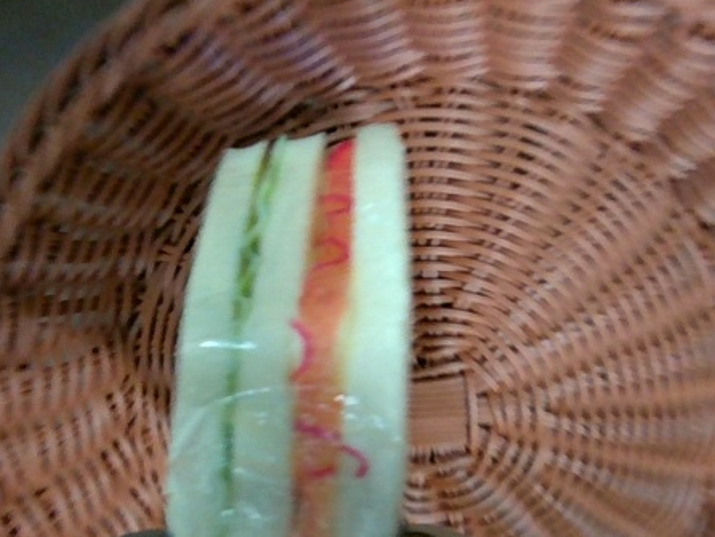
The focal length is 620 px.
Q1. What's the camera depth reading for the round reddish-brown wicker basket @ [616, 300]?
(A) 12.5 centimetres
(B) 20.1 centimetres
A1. B

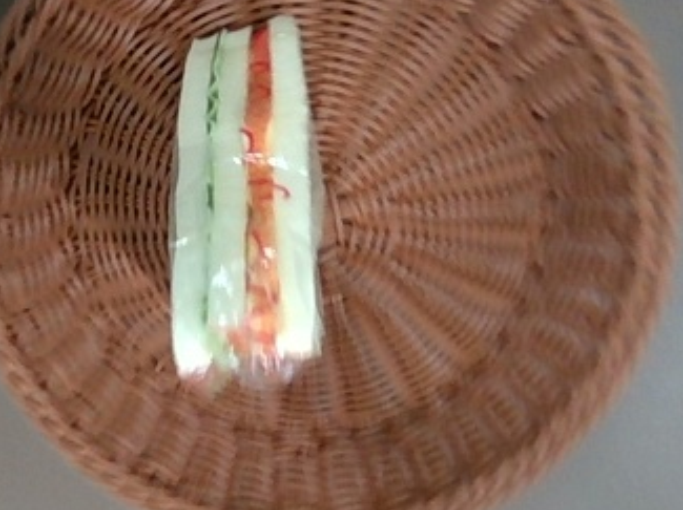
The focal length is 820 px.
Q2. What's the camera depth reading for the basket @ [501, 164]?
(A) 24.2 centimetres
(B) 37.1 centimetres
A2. B

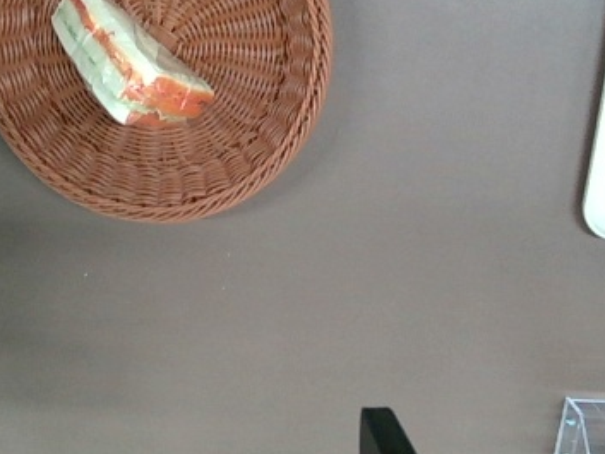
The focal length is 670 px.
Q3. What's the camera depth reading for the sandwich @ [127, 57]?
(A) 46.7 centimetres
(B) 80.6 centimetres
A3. A

